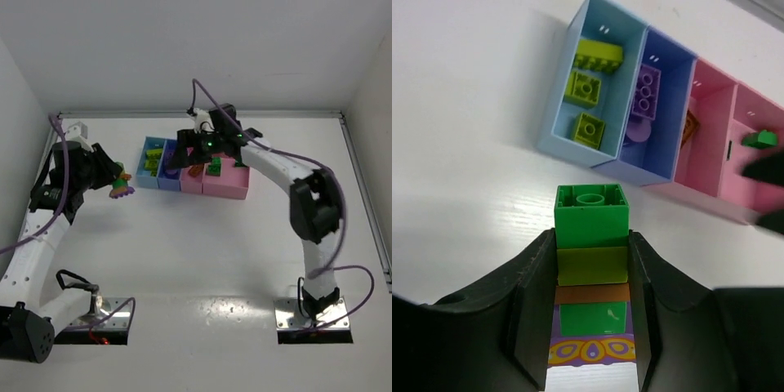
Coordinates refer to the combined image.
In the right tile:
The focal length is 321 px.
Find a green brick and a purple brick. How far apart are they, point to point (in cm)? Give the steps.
Green brick: at (763, 139), depth ≈ 50.6 cm
Purple brick: at (645, 87), depth ≈ 38.5 cm
Difference across the image ≈ 20.6 cm
Depth difference = 50.6 - 38.5 = 12.1 cm
Straight-line distance = sqrt(difference across the image^2 + depth difference^2) = sqrt(20.6^2 + 12.1^2) = 23.9 cm
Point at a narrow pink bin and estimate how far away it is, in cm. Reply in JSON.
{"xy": [708, 147], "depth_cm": 43.4}
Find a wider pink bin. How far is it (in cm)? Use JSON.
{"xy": [743, 101], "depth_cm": 46.5}
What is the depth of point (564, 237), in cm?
13.5
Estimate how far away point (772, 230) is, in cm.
23.0
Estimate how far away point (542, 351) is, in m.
0.107
